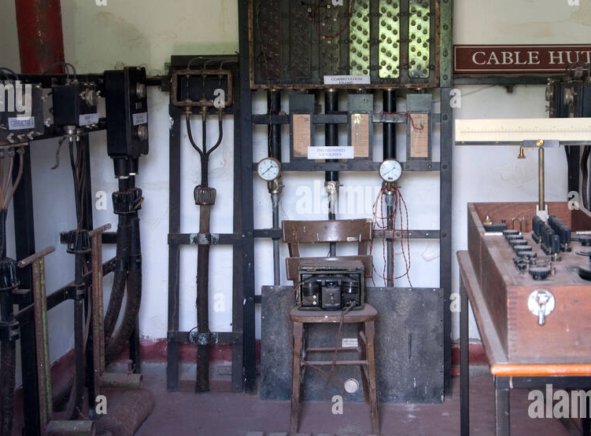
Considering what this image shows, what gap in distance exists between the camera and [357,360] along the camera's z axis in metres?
4.26

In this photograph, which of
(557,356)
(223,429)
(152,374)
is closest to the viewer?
(557,356)

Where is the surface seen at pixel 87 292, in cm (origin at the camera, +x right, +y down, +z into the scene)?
(-89, 32, 408)

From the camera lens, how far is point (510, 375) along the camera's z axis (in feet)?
6.40

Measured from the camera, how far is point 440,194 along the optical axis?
178 inches

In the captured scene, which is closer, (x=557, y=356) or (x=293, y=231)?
(x=557, y=356)

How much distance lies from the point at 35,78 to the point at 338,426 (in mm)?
1959

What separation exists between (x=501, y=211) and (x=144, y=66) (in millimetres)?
2345

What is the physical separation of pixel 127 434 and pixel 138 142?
1.33 metres

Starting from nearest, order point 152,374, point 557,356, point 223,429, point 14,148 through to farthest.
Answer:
1. point 557,356
2. point 14,148
3. point 223,429
4. point 152,374

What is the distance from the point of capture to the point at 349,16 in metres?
4.31

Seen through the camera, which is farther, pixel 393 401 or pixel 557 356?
pixel 393 401

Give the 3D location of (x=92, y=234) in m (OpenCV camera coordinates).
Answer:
(-0.85, 0.07, 3.96)

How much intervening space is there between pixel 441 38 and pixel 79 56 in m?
1.88

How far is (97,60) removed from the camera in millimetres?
4887

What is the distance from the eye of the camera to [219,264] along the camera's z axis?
495cm

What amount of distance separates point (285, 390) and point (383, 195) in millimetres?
1068

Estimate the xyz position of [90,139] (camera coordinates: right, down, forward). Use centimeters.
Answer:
(-106, -41, 493)

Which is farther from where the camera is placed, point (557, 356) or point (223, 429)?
point (223, 429)

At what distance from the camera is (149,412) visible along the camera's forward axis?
433 cm

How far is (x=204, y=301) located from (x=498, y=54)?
1.90 meters

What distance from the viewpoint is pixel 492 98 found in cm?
467

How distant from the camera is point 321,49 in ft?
14.3
